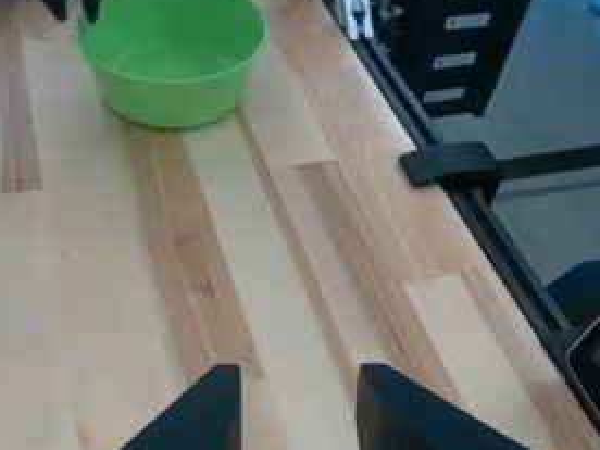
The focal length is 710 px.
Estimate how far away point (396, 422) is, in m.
0.086
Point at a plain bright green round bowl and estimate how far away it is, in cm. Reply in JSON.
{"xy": [175, 40], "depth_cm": 49.2}
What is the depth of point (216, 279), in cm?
37.3
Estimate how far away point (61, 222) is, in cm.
39.4
